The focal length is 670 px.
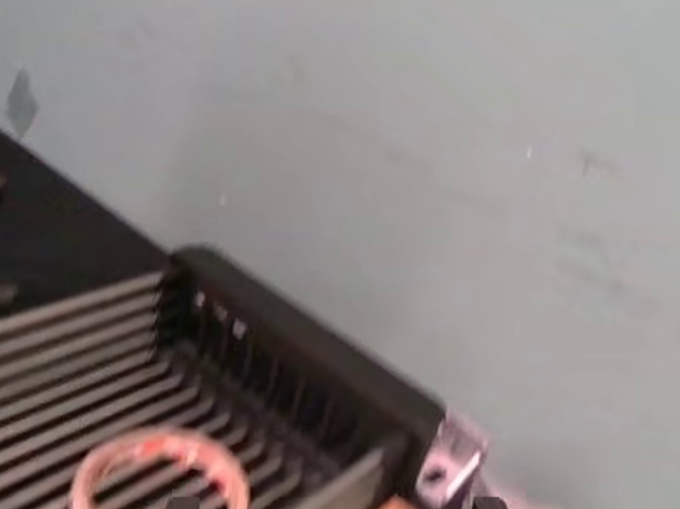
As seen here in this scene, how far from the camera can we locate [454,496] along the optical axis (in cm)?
42.3

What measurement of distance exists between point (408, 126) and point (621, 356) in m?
0.20

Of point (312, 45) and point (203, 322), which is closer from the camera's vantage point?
point (203, 322)

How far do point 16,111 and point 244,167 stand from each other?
408 mm

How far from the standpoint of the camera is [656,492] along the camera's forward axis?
0.38m

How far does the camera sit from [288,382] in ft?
1.35

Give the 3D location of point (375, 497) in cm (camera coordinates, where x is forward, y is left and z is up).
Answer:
(35.3, -1.9, -13.2)

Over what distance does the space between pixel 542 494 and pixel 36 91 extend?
676 mm

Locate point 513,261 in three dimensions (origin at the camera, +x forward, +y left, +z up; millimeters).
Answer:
(421, -107, -5)

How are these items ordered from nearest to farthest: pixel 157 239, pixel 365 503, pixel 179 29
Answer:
1. pixel 365 503
2. pixel 179 29
3. pixel 157 239

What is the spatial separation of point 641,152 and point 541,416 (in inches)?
6.75

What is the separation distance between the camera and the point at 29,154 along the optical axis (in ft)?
2.56

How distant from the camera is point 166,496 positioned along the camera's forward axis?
36.3cm

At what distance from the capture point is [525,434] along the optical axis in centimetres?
43.4

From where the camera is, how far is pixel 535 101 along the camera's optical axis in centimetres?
39.7

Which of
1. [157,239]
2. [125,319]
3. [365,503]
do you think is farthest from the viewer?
[157,239]

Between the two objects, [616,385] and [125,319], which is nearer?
[616,385]

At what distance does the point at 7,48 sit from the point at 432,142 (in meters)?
0.59

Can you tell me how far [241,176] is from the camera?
0.57 meters

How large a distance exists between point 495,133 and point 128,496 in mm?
300

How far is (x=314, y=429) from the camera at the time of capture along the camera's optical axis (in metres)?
0.41

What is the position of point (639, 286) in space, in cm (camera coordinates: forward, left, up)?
(37.4, -16.5, -1.8)
